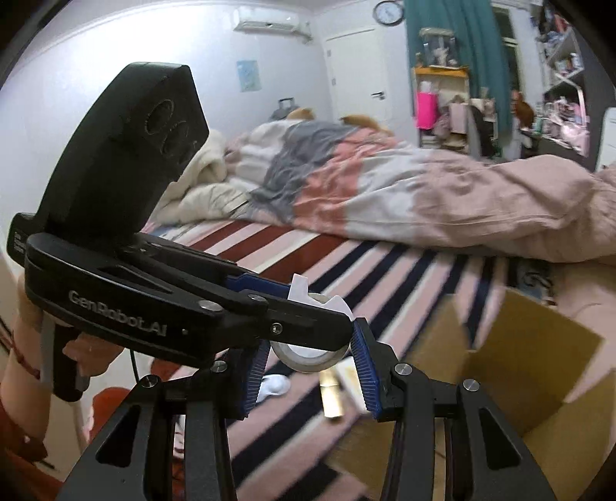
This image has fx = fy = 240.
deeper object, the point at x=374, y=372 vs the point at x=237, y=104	the point at x=237, y=104
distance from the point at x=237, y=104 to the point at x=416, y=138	2.12 meters
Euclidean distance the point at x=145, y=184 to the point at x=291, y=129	0.75 meters
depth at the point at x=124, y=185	0.07 meters
